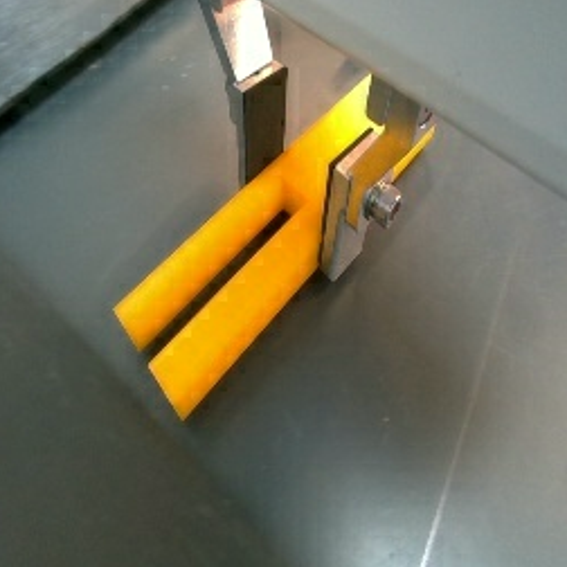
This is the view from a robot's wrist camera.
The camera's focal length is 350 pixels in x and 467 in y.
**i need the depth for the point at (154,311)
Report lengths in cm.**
approx. 13 cm

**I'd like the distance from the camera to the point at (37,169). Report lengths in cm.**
approx. 18 cm

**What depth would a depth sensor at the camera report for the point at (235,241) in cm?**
approx. 14 cm

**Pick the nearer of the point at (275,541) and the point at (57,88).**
the point at (275,541)

